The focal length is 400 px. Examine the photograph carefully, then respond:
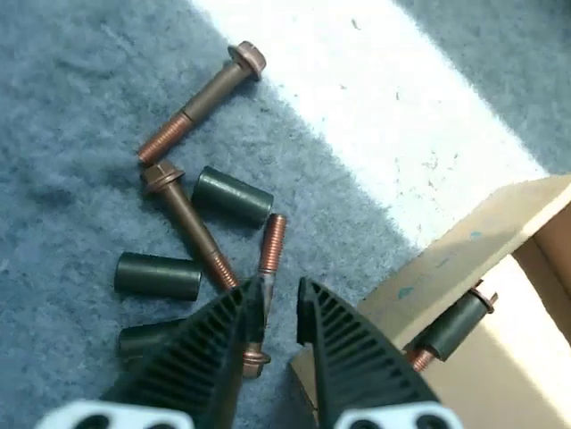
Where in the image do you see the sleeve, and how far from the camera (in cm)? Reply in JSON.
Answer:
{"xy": [232, 196], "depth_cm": 17.9}

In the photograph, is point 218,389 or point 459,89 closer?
point 218,389

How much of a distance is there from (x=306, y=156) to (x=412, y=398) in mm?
141

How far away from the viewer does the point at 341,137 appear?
8.17 inches

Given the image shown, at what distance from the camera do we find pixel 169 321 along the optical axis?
18.2 cm

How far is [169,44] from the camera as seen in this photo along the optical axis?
0.190 m

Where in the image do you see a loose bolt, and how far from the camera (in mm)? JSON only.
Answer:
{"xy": [269, 239], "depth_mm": 191}

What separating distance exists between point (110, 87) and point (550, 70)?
24.4 cm

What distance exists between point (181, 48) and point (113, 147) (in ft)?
0.186

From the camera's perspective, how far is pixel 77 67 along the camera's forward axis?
0.180 m

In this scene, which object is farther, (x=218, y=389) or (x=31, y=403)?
(x=31, y=403)

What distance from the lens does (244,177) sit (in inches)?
7.69

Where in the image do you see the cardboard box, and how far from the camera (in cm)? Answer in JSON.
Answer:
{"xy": [446, 258], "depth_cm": 18.9}

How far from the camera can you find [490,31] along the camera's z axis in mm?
231

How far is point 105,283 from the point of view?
0.586ft

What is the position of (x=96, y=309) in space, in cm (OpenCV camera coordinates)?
(-8.7, 4.1, 17.7)

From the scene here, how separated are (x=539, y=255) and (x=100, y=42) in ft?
0.833

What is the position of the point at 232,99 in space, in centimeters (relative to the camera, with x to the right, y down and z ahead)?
(-3.1, -5.6, 19.6)

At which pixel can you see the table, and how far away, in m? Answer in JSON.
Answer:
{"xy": [53, 133], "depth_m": 0.177}

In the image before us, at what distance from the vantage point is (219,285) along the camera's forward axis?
0.612ft

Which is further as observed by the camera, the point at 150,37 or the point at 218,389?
the point at 150,37
